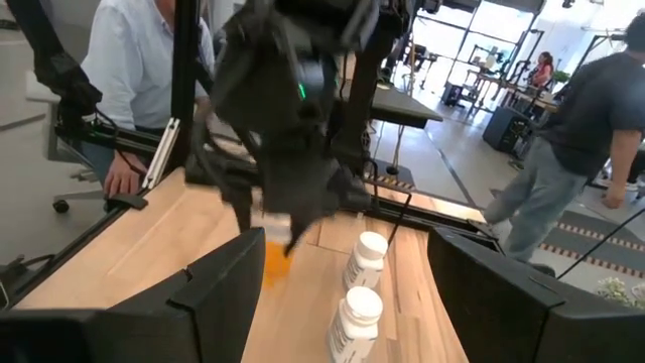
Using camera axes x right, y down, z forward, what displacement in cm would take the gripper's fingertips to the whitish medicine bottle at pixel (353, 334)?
(2.2, 13.6, 22.4)
